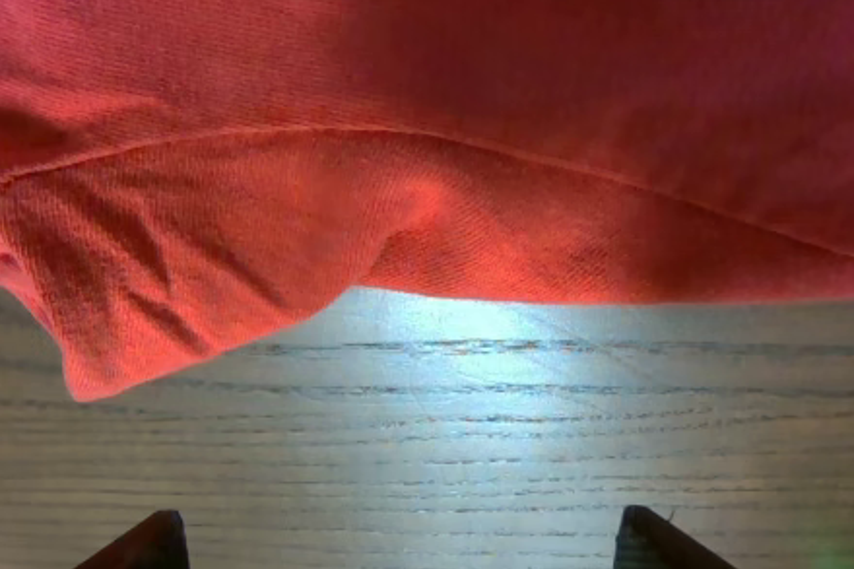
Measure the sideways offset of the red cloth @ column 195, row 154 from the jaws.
left 3.4cm
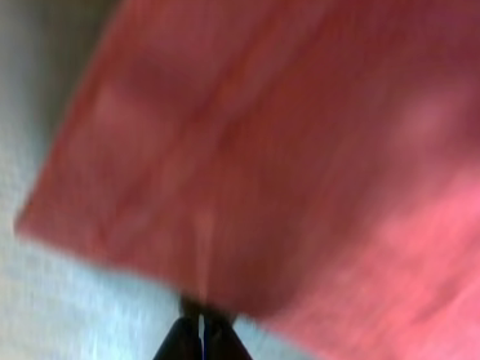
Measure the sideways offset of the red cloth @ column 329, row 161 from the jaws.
right 2.3cm
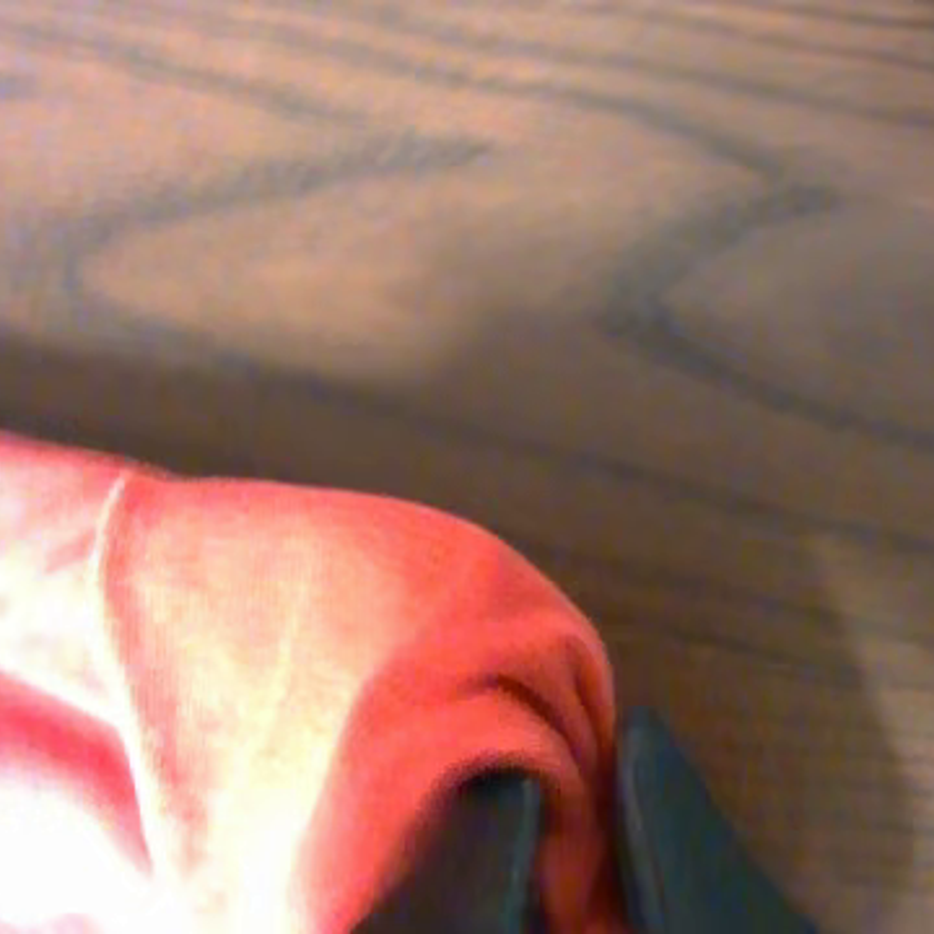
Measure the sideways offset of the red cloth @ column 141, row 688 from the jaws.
left 8.8cm
